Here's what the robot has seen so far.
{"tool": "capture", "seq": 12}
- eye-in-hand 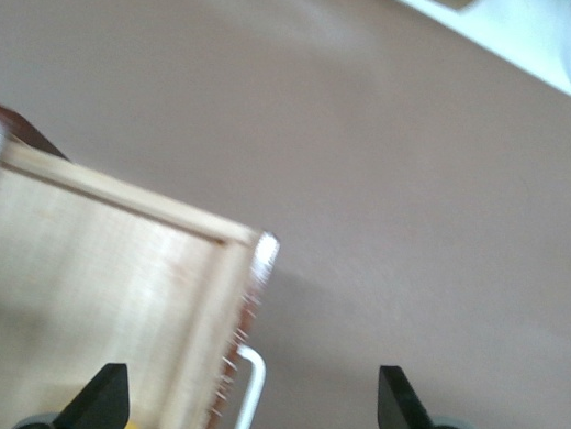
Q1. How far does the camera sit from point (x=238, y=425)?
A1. ~0.430 meters.

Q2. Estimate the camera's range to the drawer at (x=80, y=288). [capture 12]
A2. ~0.295 meters.

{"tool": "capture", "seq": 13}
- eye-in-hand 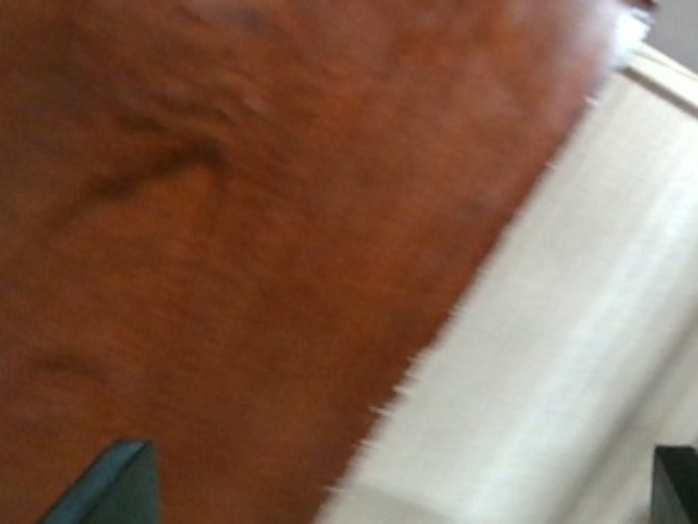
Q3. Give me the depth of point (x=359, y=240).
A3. ~0.288 meters.

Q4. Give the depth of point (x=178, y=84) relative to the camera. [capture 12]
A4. ~0.450 meters.

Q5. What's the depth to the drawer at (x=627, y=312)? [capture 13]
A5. ~0.397 meters.

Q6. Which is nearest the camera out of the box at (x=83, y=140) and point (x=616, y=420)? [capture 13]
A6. The box at (x=83, y=140).

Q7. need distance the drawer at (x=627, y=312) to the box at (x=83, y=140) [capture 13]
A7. ~0.255 meters.

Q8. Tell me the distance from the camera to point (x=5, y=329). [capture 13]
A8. ~0.304 meters.

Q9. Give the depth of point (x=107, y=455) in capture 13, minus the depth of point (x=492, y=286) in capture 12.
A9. -0.378 meters.

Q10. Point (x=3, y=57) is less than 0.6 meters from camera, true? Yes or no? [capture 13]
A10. Yes.

